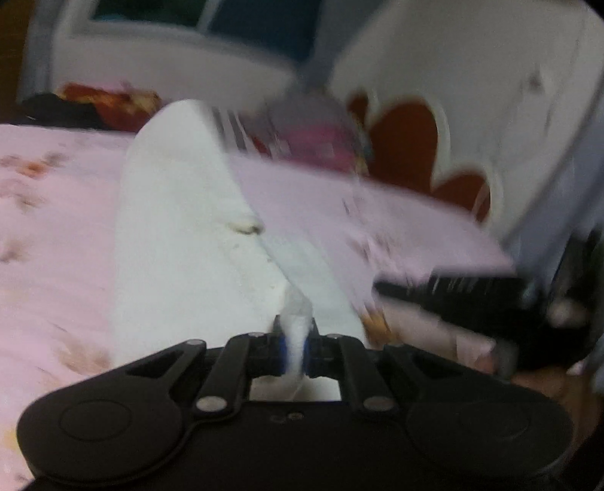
### The spot at pixel (98, 52) or the spot at pixel (107, 324): which one is nearer the camera?
the spot at pixel (107, 324)

### What's the camera depth reading for the spot at pixel (185, 461)?
3.9 centimetres

### Distance, the spot at pixel (260, 188) to the spot at pixel (415, 43)?
170.1 centimetres

### Is the spot at pixel (348, 129) at a shallower depth than the spot at pixel (362, 427)? Yes or no?
no

